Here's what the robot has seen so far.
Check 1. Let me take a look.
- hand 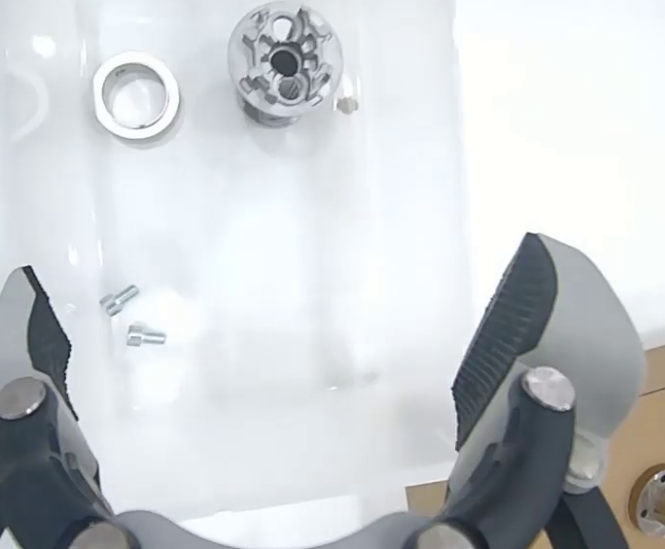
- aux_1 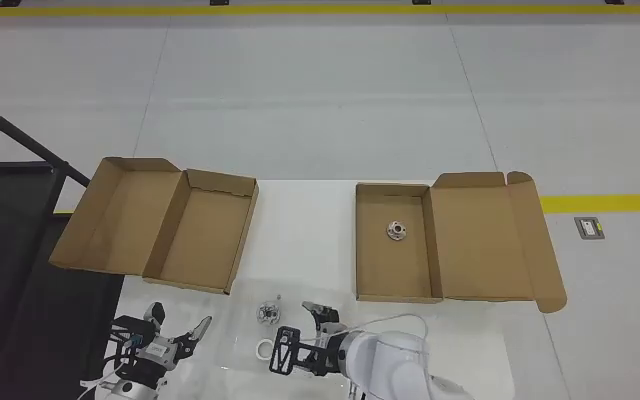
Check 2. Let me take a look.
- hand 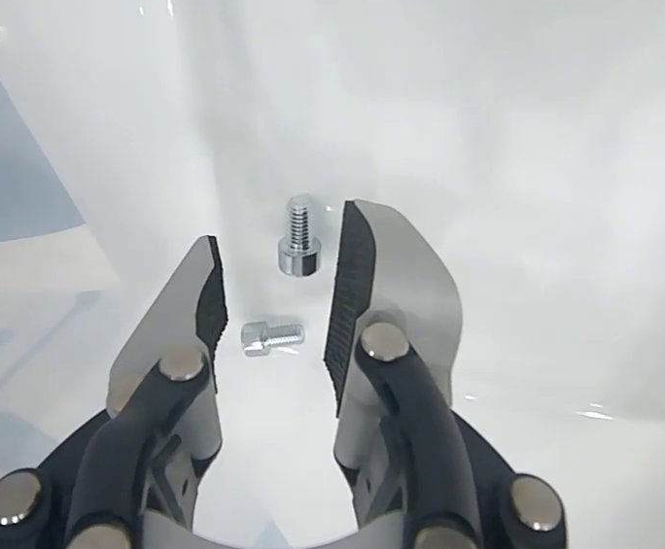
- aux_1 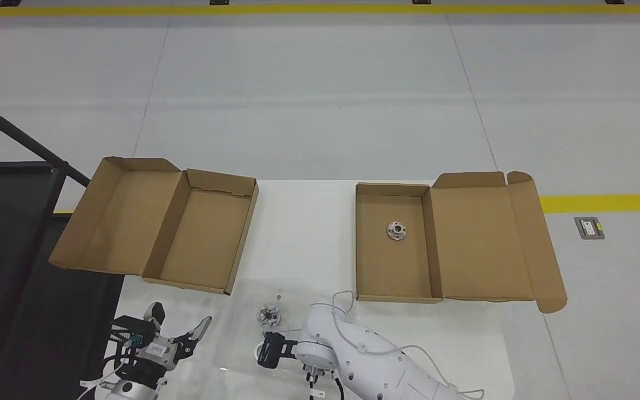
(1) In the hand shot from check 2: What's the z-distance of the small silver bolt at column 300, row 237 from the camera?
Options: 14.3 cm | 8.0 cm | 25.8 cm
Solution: 14.3 cm
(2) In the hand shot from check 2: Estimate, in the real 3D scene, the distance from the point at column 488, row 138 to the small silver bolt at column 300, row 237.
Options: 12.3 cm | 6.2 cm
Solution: 6.2 cm
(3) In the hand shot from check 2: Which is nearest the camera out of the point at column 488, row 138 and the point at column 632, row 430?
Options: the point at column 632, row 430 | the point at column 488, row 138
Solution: the point at column 488, row 138
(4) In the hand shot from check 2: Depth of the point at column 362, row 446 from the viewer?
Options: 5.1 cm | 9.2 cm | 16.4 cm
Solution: 9.2 cm
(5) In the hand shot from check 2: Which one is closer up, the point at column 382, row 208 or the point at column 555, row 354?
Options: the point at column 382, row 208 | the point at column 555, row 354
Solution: the point at column 382, row 208
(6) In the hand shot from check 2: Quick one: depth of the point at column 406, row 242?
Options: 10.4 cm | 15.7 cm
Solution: 10.4 cm
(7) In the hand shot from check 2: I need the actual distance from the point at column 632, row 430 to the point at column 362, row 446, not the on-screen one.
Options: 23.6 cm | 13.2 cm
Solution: 13.2 cm
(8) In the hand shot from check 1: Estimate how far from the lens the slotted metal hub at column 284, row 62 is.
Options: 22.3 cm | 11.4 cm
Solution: 22.3 cm
